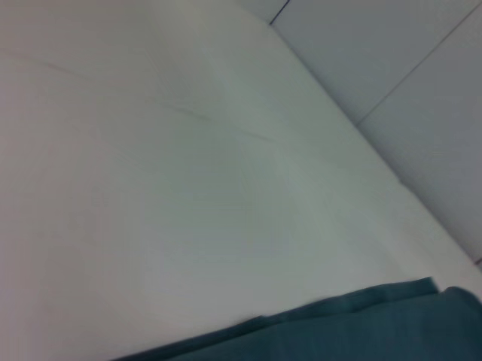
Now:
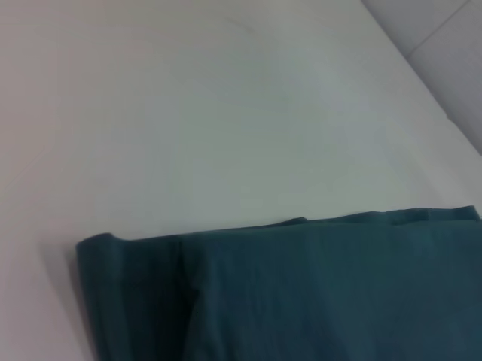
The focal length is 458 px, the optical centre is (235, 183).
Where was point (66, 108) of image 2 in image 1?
[14, 230]
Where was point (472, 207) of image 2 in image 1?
[431, 278]
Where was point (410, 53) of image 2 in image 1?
[360, 121]
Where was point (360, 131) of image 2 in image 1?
[316, 209]
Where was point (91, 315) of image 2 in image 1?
out of view
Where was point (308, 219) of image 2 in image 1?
[267, 315]
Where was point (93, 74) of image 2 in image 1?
[44, 188]
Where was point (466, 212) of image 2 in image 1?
[426, 284]
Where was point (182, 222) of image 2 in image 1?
[135, 342]
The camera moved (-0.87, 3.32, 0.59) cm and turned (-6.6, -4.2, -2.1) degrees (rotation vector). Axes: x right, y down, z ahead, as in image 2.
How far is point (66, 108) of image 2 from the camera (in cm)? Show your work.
Same point in image 1: (14, 230)
Lens distortion: small
Corrected for the turn = (14, 230) rotated by (6.6, 4.2, 2.1) degrees = (54, 169)
Disparity in y = 169 − 108 = 61 px
Pixels from centre = 169 − 183 = -14 px
Depth = (focal length × move down − pixels from centre × move ahead) / disparity = (458 × 3.32 − (-14) × 0.59) / 61 = (1520.56 − (-8.26)) / 61 = 1528.82 / 61 = 25.1 cm
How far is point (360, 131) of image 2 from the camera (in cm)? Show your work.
Same point in image 1: (316, 209)
Lens distortion: small
Corrected for the turn = (316, 209) rotated by (6.6, 4.2, 2.1) degrees = (351, 160)
Disparity in y = 160 − 131 = 29 px
Pixels from centre = 160 − 183 = -23 px
Depth = (focal length × move down − pixels from centre × move ahead) / disparity = (458 × 3.32 − (-23) × 0.59) / 29 = (1520.56 − (-13.57)) / 29 = 1534.13 / 29 = 52.9 cm
